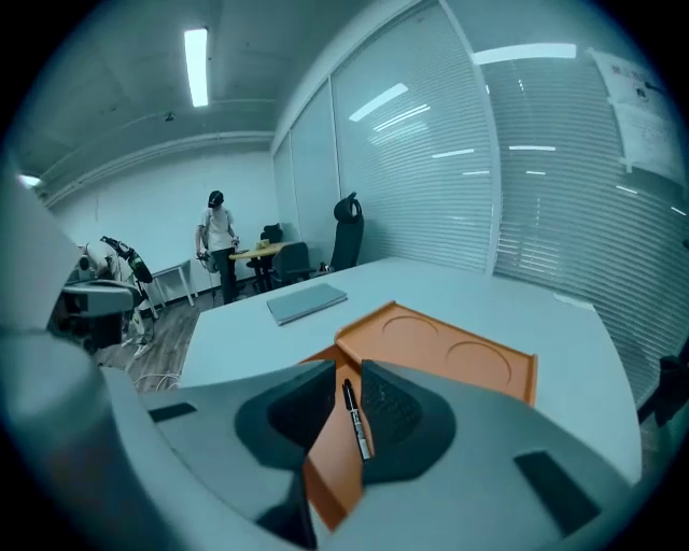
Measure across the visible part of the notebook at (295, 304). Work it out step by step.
Physical size ≈ 21.2 cm
Endpoints: (273, 313), (336, 289)
Apparent size = √((336 − 273)² + (313 − 289)²) = 67 px
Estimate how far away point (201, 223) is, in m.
1.720
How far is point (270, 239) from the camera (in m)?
2.970
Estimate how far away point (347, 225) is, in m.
1.053
